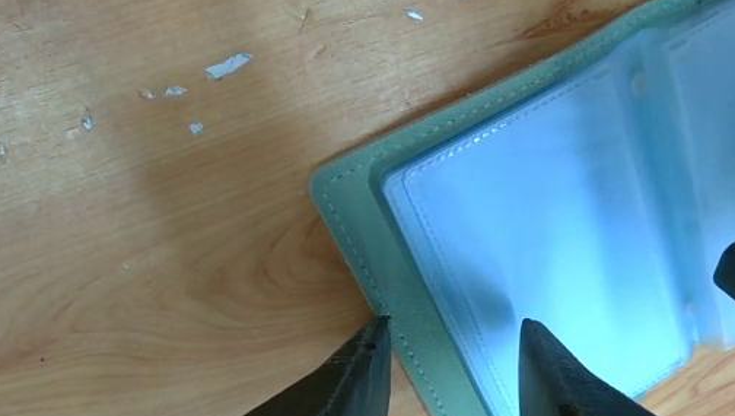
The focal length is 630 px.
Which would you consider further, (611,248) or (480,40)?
(611,248)

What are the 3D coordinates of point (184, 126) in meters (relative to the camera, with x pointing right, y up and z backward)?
(-0.034, 0.015, -0.127)

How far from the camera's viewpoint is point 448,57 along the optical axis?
5.34 inches

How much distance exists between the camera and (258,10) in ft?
0.407

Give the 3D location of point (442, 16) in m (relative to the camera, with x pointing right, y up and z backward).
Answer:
(0.016, 0.039, -0.133)

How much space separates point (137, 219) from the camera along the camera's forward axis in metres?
0.130

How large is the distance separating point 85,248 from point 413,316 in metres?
0.070

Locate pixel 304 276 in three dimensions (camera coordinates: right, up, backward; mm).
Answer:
(-14, -15, -142)

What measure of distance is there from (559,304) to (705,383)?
76 mm

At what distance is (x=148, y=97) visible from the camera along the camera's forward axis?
0.124 m

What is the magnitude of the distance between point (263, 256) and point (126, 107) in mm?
39

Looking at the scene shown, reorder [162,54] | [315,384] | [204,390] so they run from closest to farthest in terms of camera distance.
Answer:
[315,384], [162,54], [204,390]

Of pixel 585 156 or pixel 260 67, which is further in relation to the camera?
pixel 585 156

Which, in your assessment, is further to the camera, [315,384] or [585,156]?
[585,156]

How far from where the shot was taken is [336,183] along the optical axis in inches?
5.37

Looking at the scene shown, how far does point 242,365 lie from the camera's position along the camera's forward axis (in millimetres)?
145

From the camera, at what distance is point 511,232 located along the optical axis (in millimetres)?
148

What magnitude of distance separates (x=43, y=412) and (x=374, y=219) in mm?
79

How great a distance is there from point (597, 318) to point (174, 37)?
0.393 ft

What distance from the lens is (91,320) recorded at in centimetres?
13.3

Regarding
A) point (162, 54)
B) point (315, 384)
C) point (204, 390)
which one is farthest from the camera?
point (204, 390)

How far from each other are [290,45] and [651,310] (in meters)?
0.117

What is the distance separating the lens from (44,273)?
12.9cm
